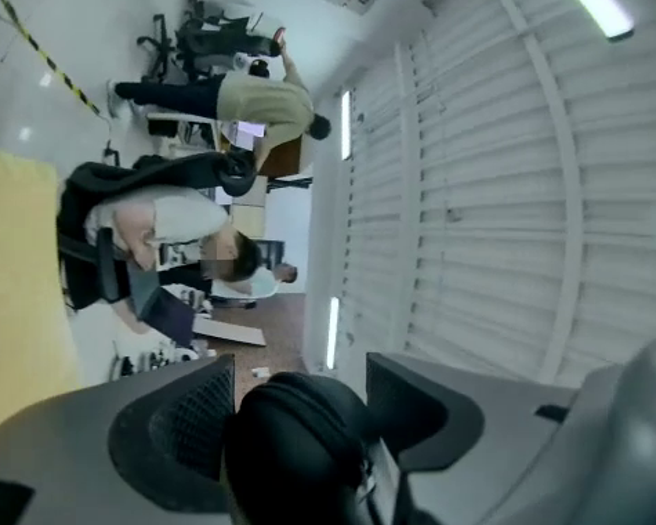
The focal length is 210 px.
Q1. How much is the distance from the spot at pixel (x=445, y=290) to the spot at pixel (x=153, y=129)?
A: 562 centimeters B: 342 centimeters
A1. B

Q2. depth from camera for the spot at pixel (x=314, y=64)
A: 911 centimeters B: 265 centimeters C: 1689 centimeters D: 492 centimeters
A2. B

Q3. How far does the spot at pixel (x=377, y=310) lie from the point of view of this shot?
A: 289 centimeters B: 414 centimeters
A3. A

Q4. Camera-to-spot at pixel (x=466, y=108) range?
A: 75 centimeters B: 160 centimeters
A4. B

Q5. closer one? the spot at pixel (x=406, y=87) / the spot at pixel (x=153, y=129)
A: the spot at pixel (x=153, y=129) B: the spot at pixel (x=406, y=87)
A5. A

